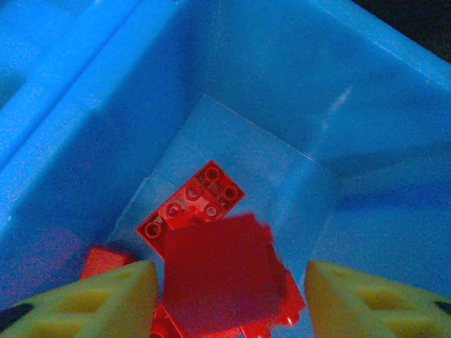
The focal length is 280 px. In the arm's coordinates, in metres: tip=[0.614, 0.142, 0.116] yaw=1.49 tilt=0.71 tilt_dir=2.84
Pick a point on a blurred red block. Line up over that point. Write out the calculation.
Blurred red block: pixel (219, 270)
Going straight down, the gripper lands at: (225, 270)
Error right in the picture ≈ -0.003 m
Error up in the picture ≈ 0.000 m
Picture right, in the arm's axes = (cos(yaw), sin(yaw)) = (cos(1.49), sin(1.49)) = (0.081, 0.997)
Picture up, in the arm's axes = (-sin(yaw), cos(yaw)) = (-0.997, 0.081)
Move = error right × picture right + error up × picture up = -0.003 × (0.081, 0.997) + 0.000 × (-0.997, 0.081) = (0.000, -0.003) m
New position = tip + move = (0.614, 0.142) + (0.000, -0.003) = (0.614, 0.139) m
Length of the move = √(0.000² + (-0.003)²) = 0.003 m
Already lined up (within 0.02 m)? 0.003 < 0.02, so yes
